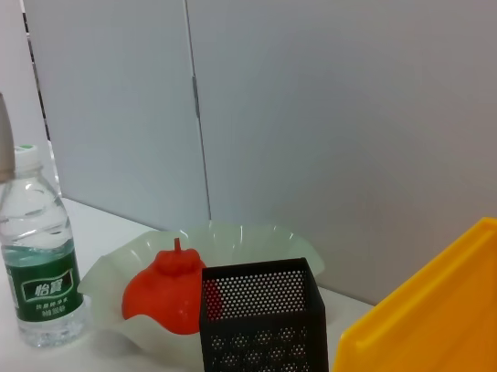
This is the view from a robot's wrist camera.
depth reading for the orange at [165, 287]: 473 mm
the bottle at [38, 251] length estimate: 177 mm
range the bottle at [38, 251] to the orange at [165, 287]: 111 mm
